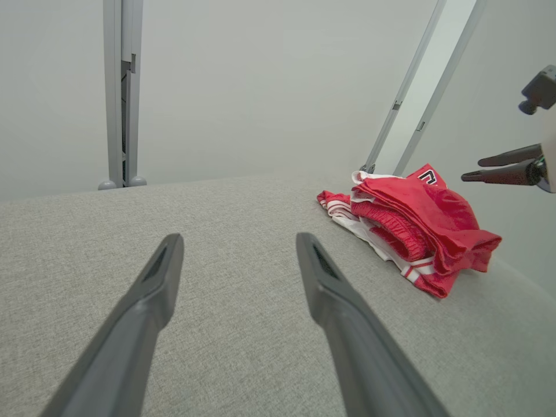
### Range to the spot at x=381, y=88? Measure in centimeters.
104.8

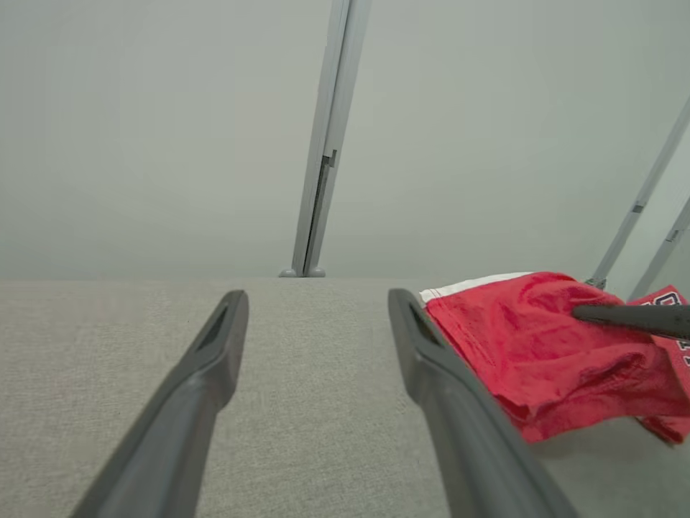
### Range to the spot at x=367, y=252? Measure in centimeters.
84.7

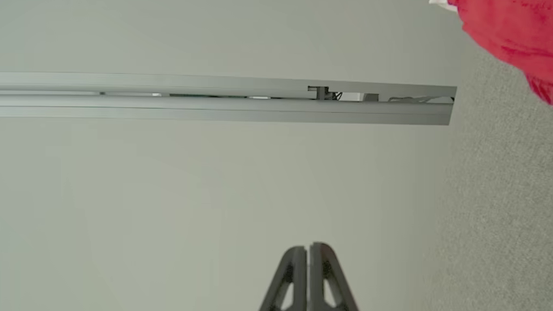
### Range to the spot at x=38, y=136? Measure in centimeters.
76.5

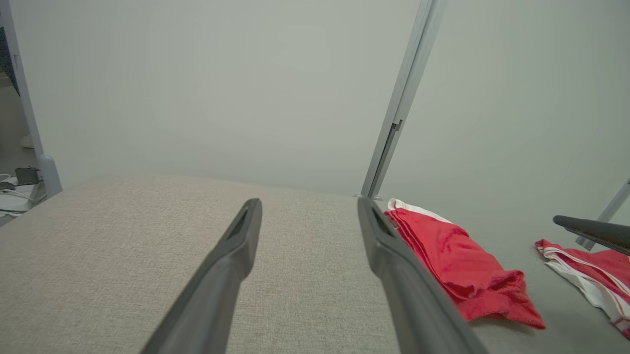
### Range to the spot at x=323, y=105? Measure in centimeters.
68.4

